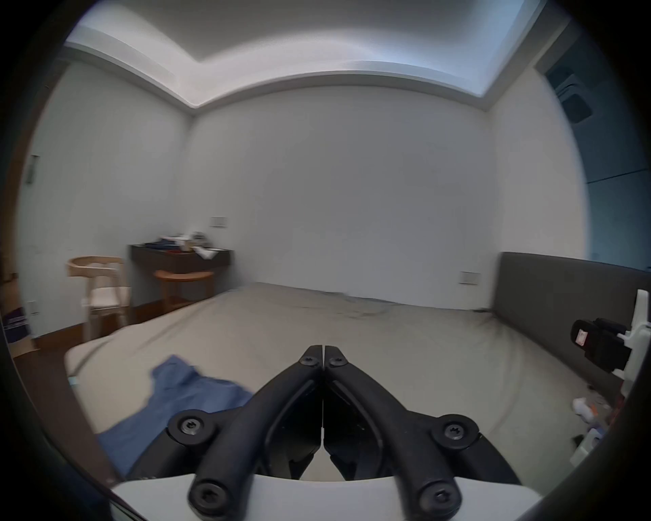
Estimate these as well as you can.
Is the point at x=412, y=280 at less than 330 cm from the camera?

yep

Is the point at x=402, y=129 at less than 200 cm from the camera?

yep

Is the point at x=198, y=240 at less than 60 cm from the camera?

nope

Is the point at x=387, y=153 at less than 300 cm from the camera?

yep

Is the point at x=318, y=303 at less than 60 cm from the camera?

nope

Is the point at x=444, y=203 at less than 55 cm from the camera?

nope

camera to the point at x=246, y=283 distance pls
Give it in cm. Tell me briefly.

It's about 162 cm away.

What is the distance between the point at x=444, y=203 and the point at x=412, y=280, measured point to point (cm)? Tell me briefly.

Approximately 63 cm.

